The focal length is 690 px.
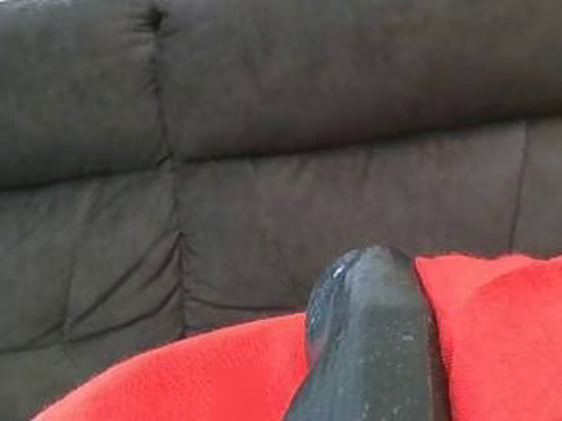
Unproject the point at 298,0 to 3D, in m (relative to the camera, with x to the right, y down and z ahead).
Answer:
(0.019, -0.222, 0.734)

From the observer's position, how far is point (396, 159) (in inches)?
29.20

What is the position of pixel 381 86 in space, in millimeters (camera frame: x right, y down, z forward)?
(105, -131, 718)

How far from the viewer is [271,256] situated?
2.510ft

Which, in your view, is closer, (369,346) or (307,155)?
(369,346)

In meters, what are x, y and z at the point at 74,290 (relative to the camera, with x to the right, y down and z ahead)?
(-0.230, 0.091, 0.805)

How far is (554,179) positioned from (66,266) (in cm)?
55.1

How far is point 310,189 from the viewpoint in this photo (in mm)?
759

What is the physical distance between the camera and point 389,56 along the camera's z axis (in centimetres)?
70.7

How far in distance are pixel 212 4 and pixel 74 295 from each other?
360 millimetres

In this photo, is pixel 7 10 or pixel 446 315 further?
pixel 7 10

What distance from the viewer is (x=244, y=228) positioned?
776 millimetres

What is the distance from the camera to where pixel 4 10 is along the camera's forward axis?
0.81m

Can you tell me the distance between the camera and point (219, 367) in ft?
0.32

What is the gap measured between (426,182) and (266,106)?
191mm

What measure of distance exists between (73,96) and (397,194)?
0.37 m

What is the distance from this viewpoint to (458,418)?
5.6cm

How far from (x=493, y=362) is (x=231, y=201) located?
0.73m

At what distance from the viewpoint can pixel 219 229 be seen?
0.79 meters
